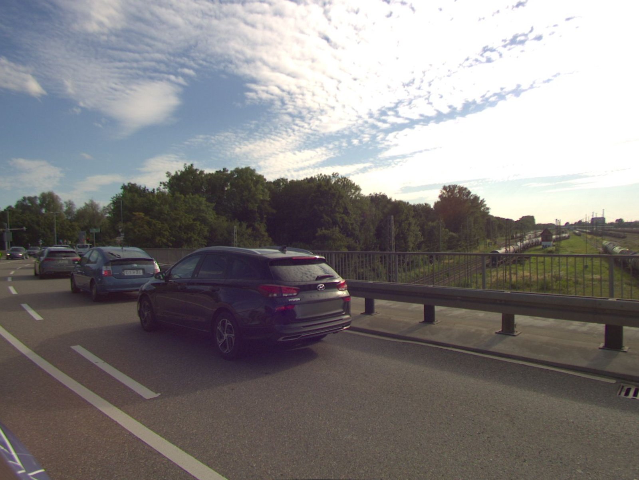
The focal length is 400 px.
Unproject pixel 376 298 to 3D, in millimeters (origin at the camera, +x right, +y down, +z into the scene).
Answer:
(1055, 1041, 7333)

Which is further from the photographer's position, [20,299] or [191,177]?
[191,177]

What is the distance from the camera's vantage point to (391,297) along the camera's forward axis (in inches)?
279

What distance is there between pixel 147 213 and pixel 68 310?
58517 mm

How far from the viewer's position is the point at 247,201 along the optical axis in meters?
77.9

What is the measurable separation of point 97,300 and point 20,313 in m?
1.74

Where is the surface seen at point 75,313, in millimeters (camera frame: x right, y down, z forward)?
(-5604, 1639, 9155)

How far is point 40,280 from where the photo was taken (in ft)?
60.5

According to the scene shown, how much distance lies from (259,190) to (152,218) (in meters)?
22.8

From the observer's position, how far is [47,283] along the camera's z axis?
16933mm

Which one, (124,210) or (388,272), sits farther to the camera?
(124,210)

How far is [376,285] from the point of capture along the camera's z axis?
24.0 feet

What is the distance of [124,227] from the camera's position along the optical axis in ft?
209

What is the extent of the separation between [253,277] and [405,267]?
616cm

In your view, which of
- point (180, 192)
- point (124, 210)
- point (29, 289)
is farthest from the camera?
point (180, 192)

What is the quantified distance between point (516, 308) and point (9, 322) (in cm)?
934

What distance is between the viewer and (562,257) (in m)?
7.92

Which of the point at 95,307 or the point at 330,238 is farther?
the point at 330,238

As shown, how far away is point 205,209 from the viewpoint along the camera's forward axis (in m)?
66.0

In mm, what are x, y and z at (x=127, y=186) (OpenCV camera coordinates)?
(-37287, -10102, 77410)

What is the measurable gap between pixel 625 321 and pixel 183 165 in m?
82.0

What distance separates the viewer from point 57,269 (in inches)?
719

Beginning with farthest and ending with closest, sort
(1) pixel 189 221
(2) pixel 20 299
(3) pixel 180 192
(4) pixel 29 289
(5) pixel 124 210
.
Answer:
1. (3) pixel 180 192
2. (5) pixel 124 210
3. (1) pixel 189 221
4. (4) pixel 29 289
5. (2) pixel 20 299
